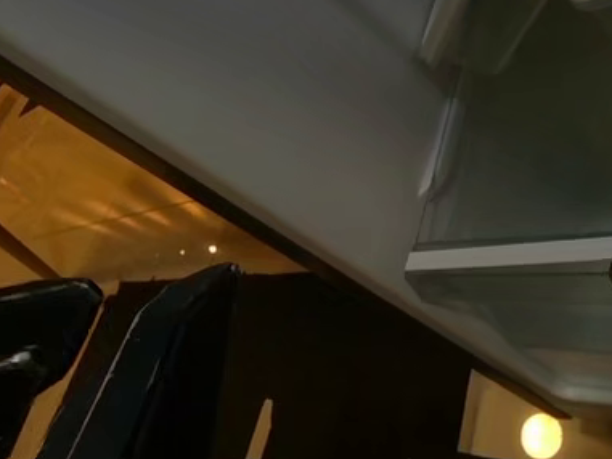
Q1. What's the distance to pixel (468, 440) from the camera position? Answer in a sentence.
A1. Pixel (468, 440) sits about 87.9 cm away.

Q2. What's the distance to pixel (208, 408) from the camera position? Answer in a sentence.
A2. Pixel (208, 408) sits about 9.5 cm away.

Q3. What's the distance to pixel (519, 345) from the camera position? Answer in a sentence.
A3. Pixel (519, 345) sits about 61.3 cm away.

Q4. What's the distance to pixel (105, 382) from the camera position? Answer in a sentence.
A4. Pixel (105, 382) sits about 7.7 cm away.

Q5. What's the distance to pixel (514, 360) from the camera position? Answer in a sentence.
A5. Pixel (514, 360) sits about 65.2 cm away.

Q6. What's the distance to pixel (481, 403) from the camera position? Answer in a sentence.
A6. Pixel (481, 403) sits about 88.0 cm away.

